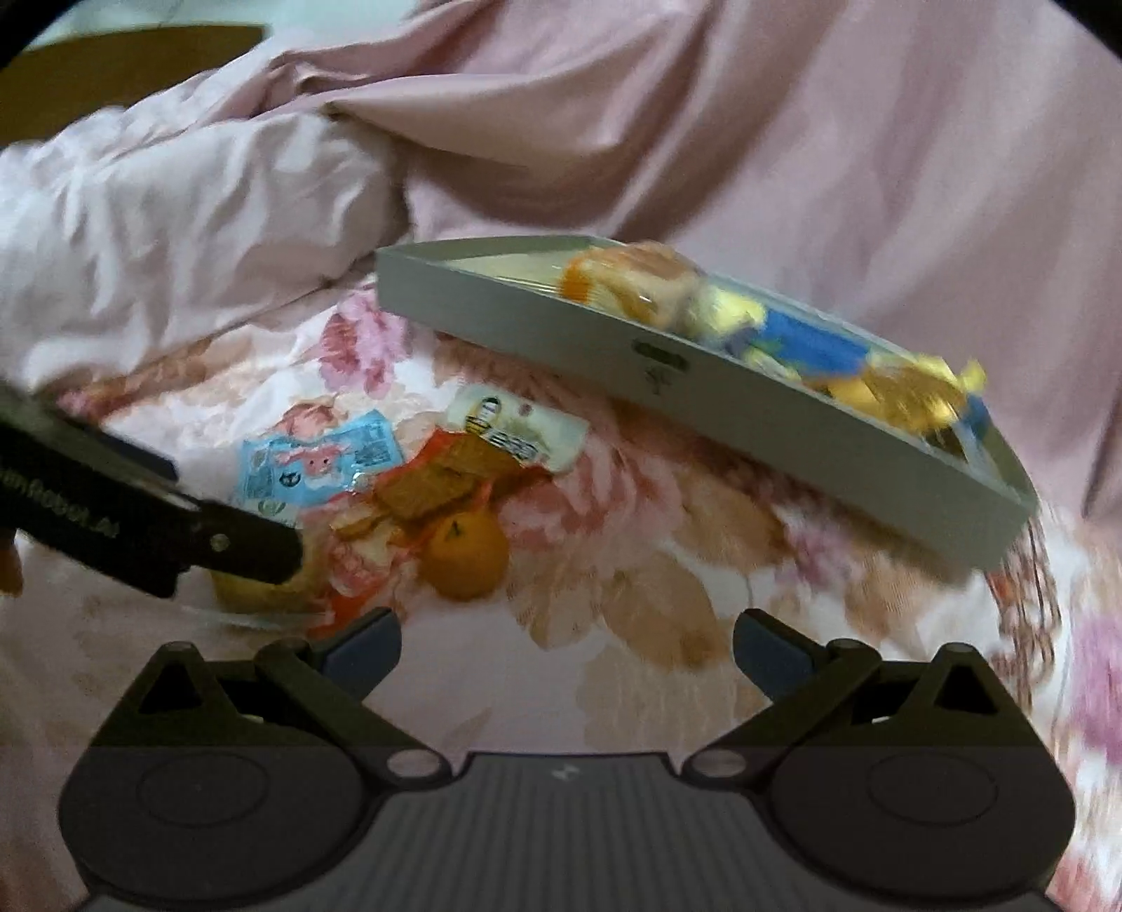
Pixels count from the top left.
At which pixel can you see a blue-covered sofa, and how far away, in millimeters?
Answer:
Not in this picture.
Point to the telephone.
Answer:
Telephone not visible.
